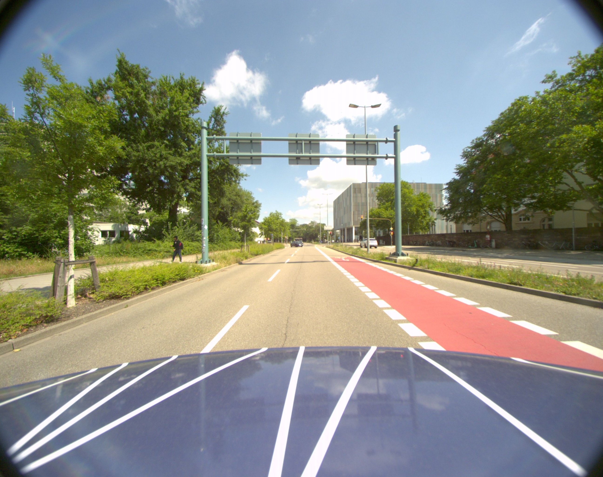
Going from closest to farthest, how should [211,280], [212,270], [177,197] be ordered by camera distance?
1. [211,280]
2. [212,270]
3. [177,197]

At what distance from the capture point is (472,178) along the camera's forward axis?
27.6 m

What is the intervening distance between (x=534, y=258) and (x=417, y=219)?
34.6 meters

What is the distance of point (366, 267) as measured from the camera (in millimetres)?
11472

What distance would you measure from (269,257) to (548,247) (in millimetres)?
28974

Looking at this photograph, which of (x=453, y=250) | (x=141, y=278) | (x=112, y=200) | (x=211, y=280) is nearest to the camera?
(x=112, y=200)

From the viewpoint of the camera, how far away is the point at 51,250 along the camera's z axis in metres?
12.9

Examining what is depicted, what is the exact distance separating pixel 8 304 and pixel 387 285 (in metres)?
9.06

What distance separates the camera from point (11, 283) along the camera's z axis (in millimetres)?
7781

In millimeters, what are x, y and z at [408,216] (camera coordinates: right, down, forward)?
(23718, -5374, 47341)

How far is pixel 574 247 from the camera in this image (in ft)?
67.9

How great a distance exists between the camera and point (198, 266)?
36.1ft

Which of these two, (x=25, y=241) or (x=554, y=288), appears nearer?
(x=554, y=288)

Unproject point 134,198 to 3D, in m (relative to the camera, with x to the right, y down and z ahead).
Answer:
(-19.32, -4.85, 24.30)

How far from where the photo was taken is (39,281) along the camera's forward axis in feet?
26.6

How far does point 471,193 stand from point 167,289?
3218 cm

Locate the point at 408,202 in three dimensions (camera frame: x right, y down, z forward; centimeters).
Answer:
(2360, -849, 4718)

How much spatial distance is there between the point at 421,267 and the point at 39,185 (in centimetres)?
1231

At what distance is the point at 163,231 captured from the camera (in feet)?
69.6

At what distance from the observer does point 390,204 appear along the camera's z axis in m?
49.5

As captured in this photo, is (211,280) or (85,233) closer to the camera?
(211,280)

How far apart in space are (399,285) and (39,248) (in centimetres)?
1815

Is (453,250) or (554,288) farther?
(453,250)
